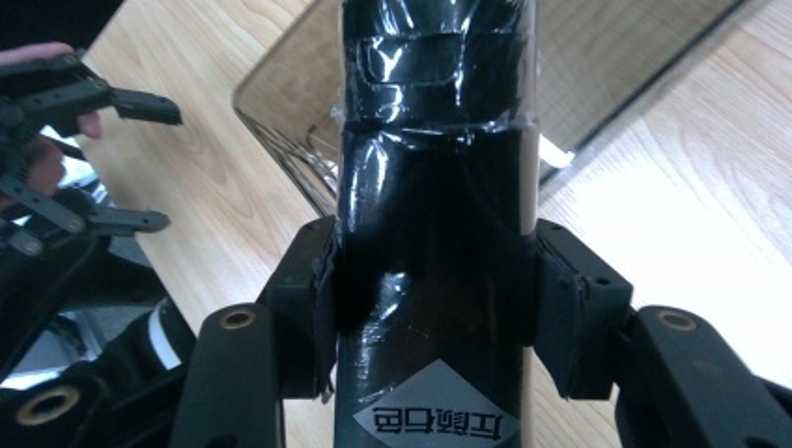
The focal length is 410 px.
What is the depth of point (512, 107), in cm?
7.3
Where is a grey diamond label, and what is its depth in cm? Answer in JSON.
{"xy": [436, 413], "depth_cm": 7.7}
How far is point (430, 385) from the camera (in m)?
0.08
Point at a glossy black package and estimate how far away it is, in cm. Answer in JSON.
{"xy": [436, 224], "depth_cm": 7.4}
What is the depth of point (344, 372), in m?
0.08
